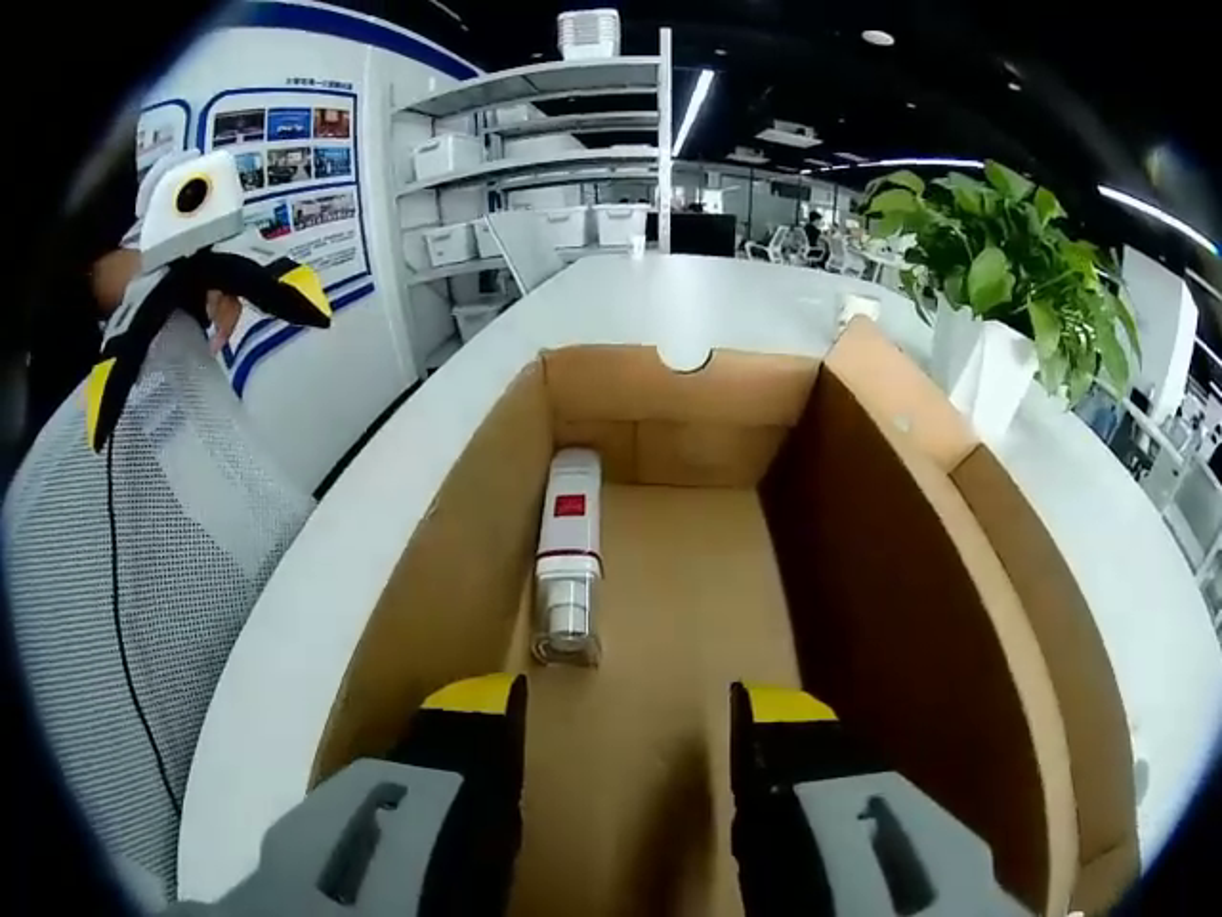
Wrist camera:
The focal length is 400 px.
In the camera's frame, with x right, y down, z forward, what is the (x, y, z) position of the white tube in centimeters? (-2.6, 3.5, 16.1)
